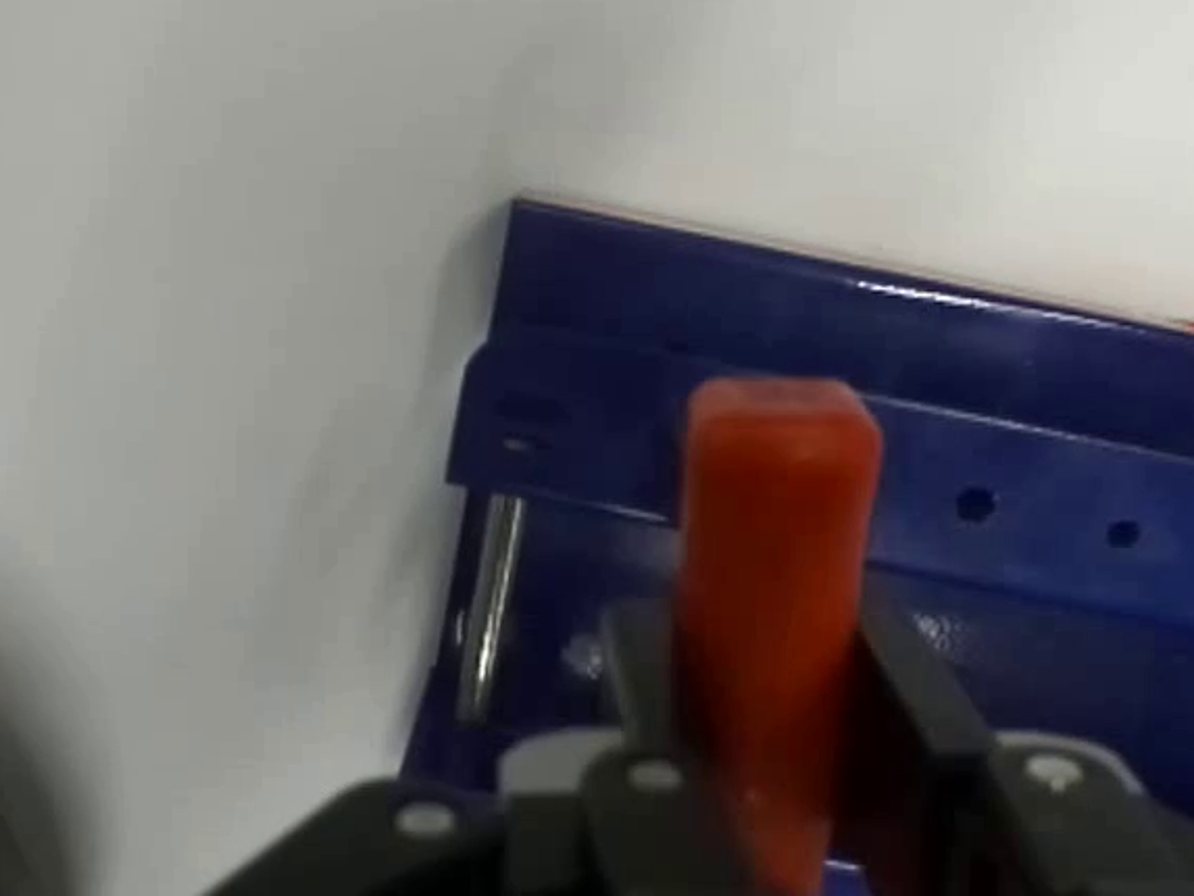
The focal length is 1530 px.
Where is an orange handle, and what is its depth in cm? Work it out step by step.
Pixel: (778, 542)
Edges: (676, 630), (852, 646)
Apparent size = √((852 - 676)² + (646 - 630)²) = 177 px
True size ≈ 1.7 cm
Depth = focal length × true size / apparent size = 1530 × 1.7 / 177 = 14.7 cm
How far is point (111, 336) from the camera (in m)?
0.34
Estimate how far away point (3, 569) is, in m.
0.35
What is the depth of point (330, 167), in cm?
32.4
